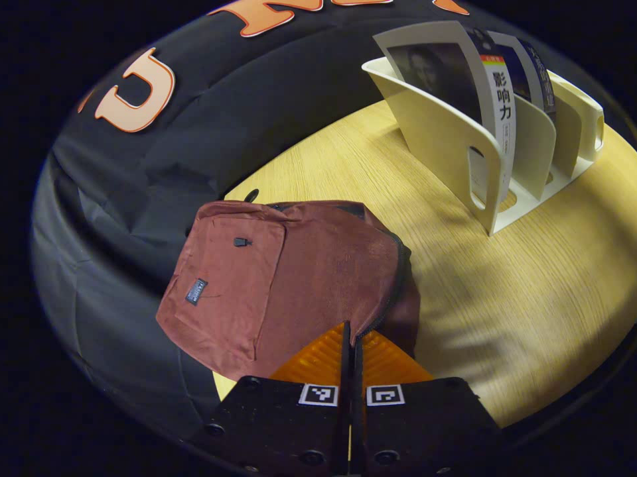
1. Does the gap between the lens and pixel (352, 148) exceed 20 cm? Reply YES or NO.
YES
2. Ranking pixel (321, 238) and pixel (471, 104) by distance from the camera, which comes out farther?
pixel (321, 238)
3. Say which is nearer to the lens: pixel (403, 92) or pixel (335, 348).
pixel (335, 348)
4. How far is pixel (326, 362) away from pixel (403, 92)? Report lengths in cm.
27.5 cm
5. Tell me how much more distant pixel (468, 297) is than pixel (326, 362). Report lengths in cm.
8.5 cm
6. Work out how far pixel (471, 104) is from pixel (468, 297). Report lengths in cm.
21.7 cm
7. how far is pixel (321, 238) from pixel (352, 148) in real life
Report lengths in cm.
29.0 cm
